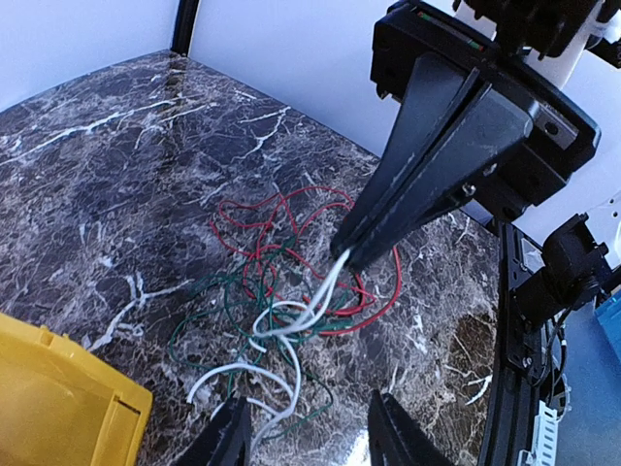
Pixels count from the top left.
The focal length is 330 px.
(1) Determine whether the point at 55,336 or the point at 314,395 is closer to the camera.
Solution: point at 55,336
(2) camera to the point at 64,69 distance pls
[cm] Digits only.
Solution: 40.4
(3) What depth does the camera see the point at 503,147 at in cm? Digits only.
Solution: 9.2
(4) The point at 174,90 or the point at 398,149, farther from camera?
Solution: point at 174,90
